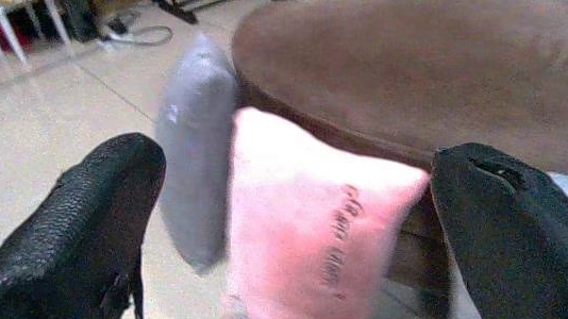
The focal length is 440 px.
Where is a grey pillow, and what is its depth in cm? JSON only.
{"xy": [202, 91], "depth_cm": 68.3}
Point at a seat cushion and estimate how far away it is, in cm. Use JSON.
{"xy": [394, 70], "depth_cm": 56.7}
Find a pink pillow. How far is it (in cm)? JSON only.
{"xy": [318, 211], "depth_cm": 50.6}
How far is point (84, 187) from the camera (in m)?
0.071
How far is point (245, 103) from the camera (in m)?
0.738
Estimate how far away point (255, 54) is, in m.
0.713
